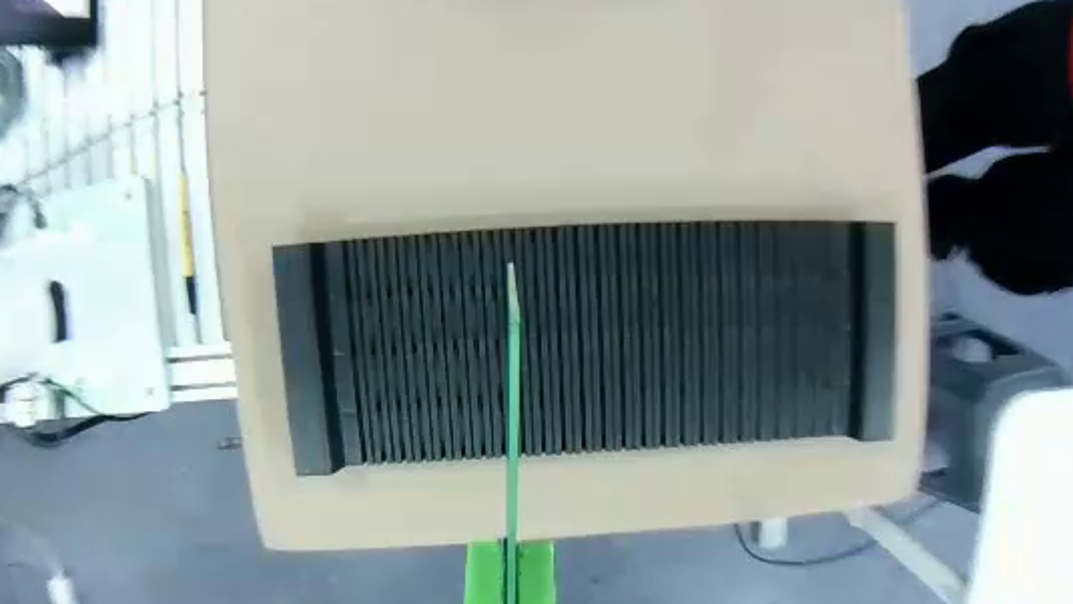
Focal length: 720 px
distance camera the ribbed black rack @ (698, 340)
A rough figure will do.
The depth is 0.55 m.
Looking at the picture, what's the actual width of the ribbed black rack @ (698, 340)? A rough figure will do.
Around 0.18 m, I'd say.
